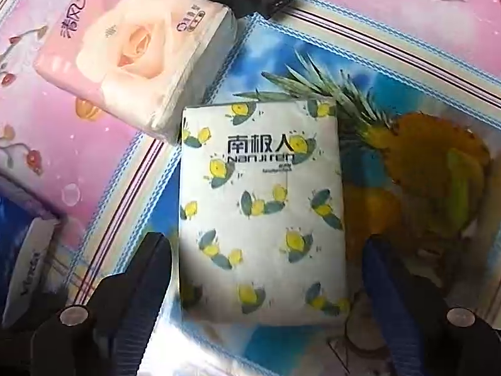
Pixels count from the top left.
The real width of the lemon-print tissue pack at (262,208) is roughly 5.3 cm.
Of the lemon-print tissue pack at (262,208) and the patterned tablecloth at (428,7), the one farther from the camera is the patterned tablecloth.
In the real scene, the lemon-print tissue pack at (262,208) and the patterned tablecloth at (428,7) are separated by 11.9 cm, point to point.
